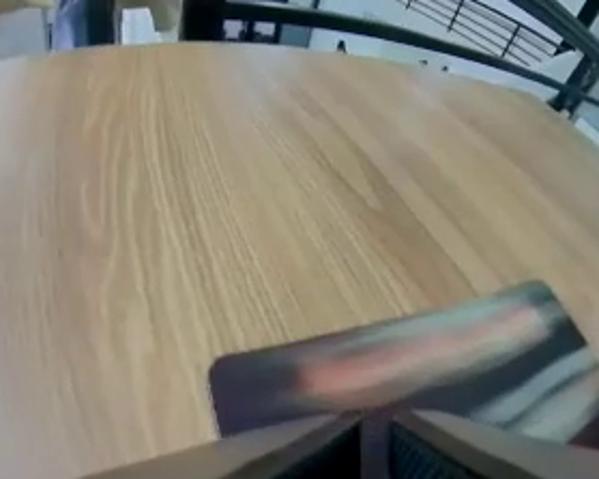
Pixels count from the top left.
**Question:** what is distance of point (213, 134) to the camera
A rough figure will do.
**Answer:** 241 millimetres

**Question:** Estimate the real-world distance between the table at (177, 196) and point (490, 437). A rough figure will do.
**Answer:** 191 millimetres

**Question:** i need the depth for point (155, 108)
A rough figure will do.
**Answer:** 252 millimetres

**Question:** How far off is point (93, 331) from point (366, 93)? A rough figure will do.
**Answer:** 353 millimetres

**Question:** Which has the lower depth value, point (389, 7) or the table at (177, 196)?
**Answer:** The table at (177, 196)

**Question:** Out of point (93, 331) and point (490, 437), which one is the farther away?
**Answer:** Point (93, 331)

**Question:** Let me know the depth of point (93, 86). A rough figure will do.
**Answer:** 260 millimetres

